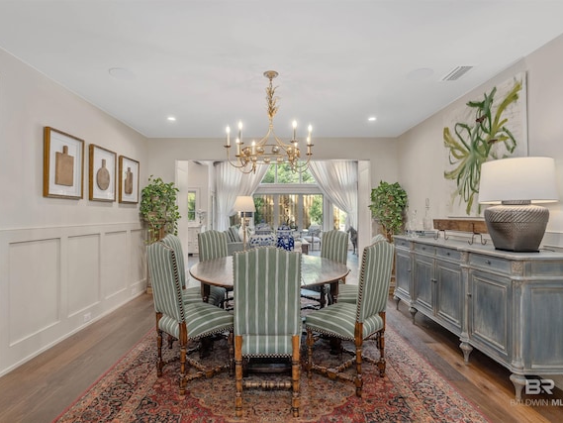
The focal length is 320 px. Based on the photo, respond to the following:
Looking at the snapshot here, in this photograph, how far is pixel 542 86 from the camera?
2.57 m

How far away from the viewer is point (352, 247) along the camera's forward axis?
9.97 m

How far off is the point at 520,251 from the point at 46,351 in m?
4.02

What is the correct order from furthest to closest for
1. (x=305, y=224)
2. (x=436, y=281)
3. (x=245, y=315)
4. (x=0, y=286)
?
(x=305, y=224)
(x=436, y=281)
(x=0, y=286)
(x=245, y=315)

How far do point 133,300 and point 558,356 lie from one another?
463 centimetres

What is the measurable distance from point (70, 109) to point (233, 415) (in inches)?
129

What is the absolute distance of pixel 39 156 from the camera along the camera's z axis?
9.56 feet

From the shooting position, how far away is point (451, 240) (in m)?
3.52

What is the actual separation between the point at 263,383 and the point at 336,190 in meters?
7.37

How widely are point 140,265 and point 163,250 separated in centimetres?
308

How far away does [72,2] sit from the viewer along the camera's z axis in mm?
1952

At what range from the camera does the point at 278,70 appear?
289 cm

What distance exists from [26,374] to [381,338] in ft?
9.15

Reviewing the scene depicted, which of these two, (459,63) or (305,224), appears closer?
(459,63)

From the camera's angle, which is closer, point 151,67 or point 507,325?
point 507,325

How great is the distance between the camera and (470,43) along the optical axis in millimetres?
2491

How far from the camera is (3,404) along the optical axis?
2.11 meters

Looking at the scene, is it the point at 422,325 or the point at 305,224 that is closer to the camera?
the point at 422,325

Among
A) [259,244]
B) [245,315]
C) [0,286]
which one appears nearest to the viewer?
[245,315]

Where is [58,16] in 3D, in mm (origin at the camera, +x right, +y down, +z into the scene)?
(-1453, -1271, 2086)

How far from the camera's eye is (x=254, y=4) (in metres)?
2.00

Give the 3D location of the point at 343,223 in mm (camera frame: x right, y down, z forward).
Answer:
(1876, 360, 9829)

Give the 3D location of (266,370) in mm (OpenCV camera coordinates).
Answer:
(-116, 1232, 2506)
